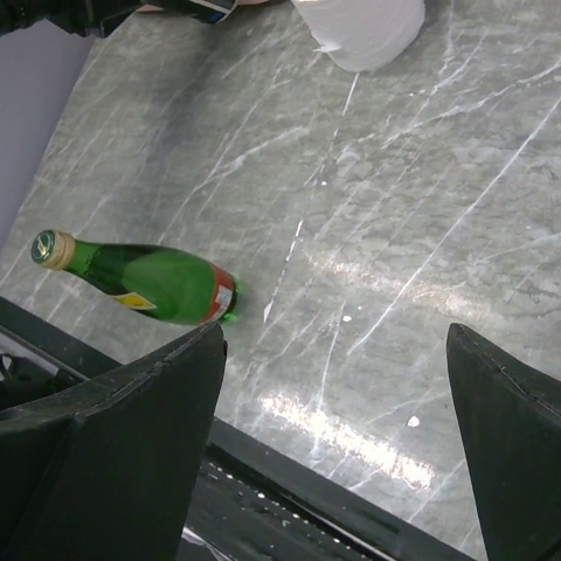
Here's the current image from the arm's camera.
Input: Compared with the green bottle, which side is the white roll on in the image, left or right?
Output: Right
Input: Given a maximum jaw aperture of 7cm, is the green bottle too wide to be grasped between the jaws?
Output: No
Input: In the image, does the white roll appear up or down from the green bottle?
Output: Up
